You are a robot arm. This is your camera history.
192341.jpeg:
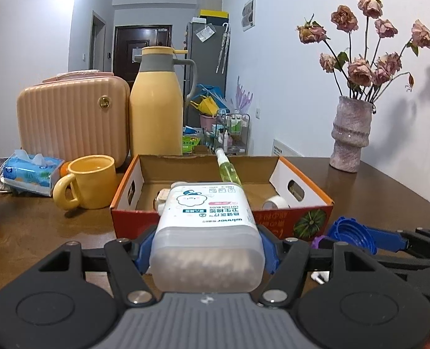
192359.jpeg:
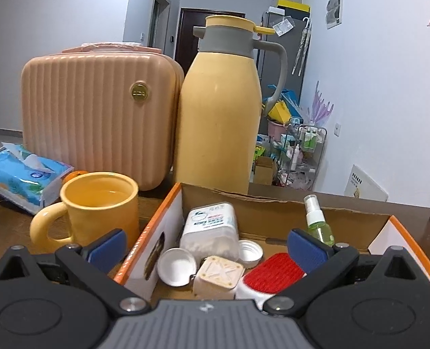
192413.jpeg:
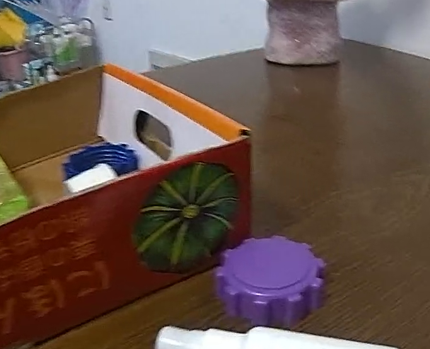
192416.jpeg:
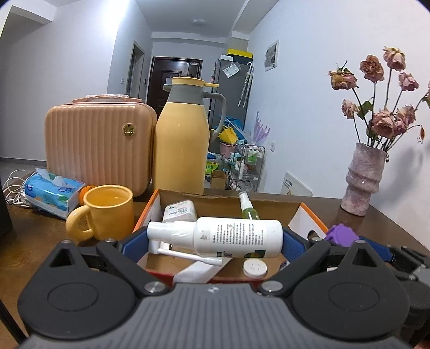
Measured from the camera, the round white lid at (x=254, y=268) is 0.300 meters away.
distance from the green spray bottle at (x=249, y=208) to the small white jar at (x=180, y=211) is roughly 0.131 meters
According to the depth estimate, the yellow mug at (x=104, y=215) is 0.294 meters from the camera.
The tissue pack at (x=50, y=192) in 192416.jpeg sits 0.316 meters from the camera.
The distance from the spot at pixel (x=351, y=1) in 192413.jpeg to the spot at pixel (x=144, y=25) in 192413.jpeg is 0.945 meters.
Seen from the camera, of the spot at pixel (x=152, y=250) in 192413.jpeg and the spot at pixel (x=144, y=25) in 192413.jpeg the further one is the spot at pixel (x=144, y=25) in 192413.jpeg.
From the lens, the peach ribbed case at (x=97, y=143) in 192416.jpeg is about 0.408 meters away.
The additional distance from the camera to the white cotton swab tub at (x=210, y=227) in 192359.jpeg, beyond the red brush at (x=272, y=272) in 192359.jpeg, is 0.061 meters.
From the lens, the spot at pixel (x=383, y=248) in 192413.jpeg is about 0.256 meters away.
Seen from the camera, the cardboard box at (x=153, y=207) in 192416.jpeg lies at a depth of 0.359 meters.
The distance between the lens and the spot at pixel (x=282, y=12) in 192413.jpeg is 0.610 meters.
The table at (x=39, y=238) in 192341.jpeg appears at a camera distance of 0.287 meters.
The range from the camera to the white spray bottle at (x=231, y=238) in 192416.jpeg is 0.123 meters.
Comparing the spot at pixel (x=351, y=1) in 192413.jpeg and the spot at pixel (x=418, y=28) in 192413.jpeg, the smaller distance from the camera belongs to the spot at pixel (x=418, y=28) in 192413.jpeg.
